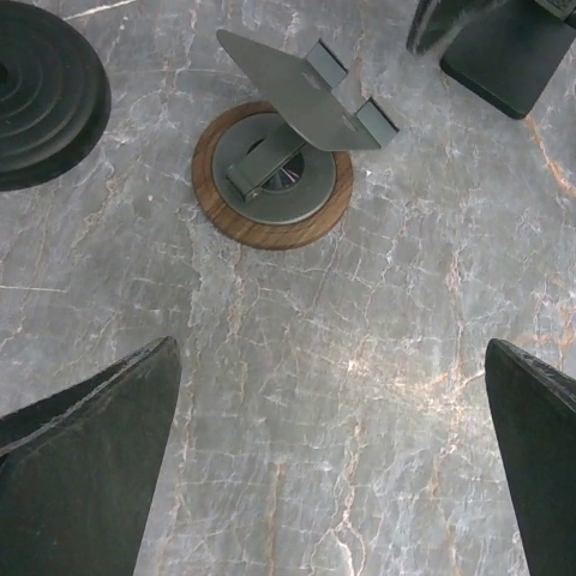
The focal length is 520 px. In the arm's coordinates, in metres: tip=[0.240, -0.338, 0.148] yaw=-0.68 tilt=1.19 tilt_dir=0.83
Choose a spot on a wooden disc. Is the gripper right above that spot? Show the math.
Wooden disc: at (268, 237)
Spot straight below the gripper: (299, 399)
Offset right in the picture ≈ -0.019 m
Offset up in the picture ≈ 0.089 m
Picture right, in the arm's axes = (cos(yaw), sin(yaw)) = (cos(-0.68), sin(-0.68)) = (0.778, -0.629)
Picture up, in the arm's axes = (-sin(yaw), cos(yaw)) = (0.629, 0.778)
Move = offset right * picture right + offset up * picture up = -0.019 * (0.778, -0.629) + 0.089 * (0.629, 0.778) = (0.041, 0.081) m
Target = tip + move = (0.240, -0.338) + (0.041, 0.081) = (0.281, -0.257) m
Distance to move = sqrt(0.041^2 + 0.081^2) = 0.091 m
Lined up (within 0.02 m)? 0.091 >= 0.02, so no
